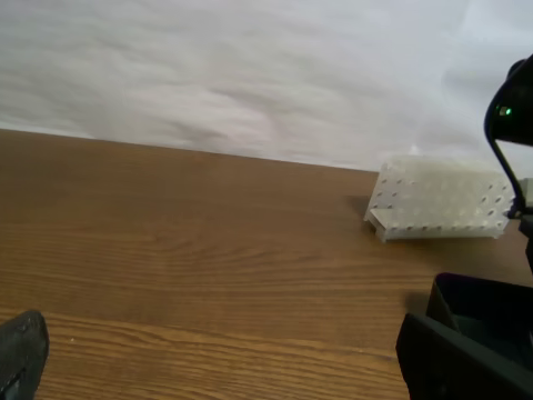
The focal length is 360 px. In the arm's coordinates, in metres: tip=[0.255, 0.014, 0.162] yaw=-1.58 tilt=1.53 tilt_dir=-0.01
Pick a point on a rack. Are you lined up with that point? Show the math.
Rack: at (439, 200)
Where the gripper would land if lowered straight down: below the image
Offset right in the image ≈ 0.259 m
Offset up in the image ≈ 0.335 m
Image right, in the arm's axes = (cos(yaw), sin(yaw)) = (cos(-1.58), sin(-1.58)) = (-0.009, -1.000)
Image up, in the arm's axes = (-sin(yaw), cos(yaw)) = (1.000, -0.009)
Move = offset right × image right + offset up × image up = 0.259 × (-0.009, -1.000) + 0.335 × (1.000, -0.009) = (0.333, -0.262) m
New position = tip + move = (0.255, 0.014) + (0.333, -0.262) = (0.588, -0.248) m
Distance to move = √(0.333² + (-0.262)²) = 0.424 m
Lined up (within 0.02 m)? 0.424 ≥ 0.02, so no
